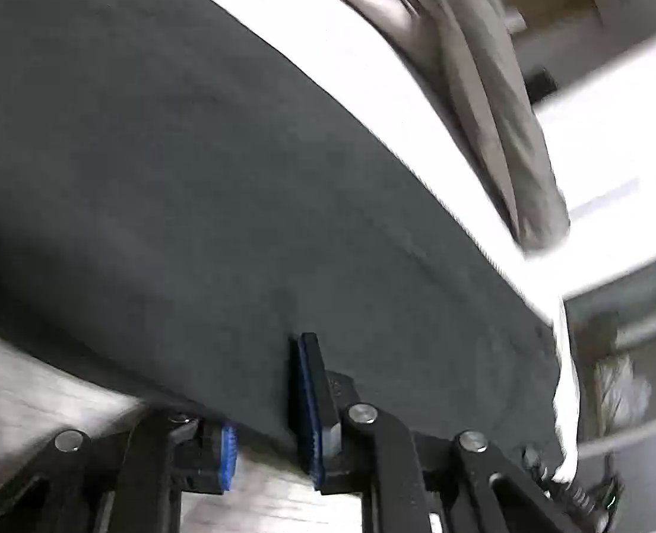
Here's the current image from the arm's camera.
Pixel 471,31 sits 533 millimetres from the camera.
From the camera's viewpoint, the farther of pixel 555,162 and pixel 475,36 is pixel 555,162.
Along the camera's viewing axis, pixel 536,22 is 2858 millimetres out.
From the camera's viewpoint, the farther of pixel 555,171 and pixel 487,40 is pixel 555,171.
Judging by eye, pixel 481,189 is 698 millimetres from the camera.
Taking depth into account, pixel 555,171 and pixel 475,36 are 1779 millimetres apart.
